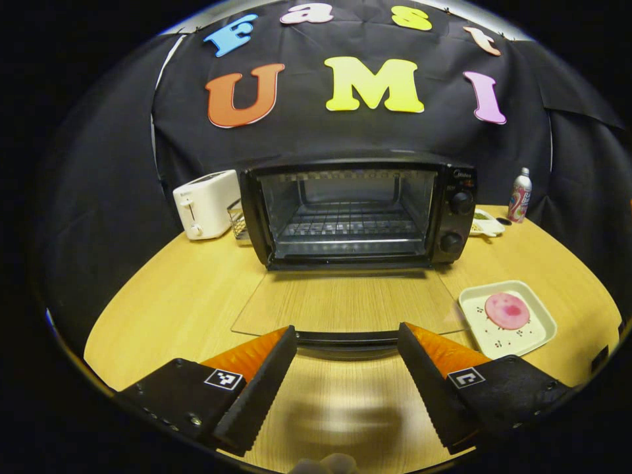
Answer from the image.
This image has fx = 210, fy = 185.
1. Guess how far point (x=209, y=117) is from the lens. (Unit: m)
0.58 meters
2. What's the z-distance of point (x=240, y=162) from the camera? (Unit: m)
0.66 meters
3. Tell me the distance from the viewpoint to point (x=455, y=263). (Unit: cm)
30 centimeters
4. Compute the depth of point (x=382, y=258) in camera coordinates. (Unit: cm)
30 centimeters
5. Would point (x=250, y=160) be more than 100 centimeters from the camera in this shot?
No
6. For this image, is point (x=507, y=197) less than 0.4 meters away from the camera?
No
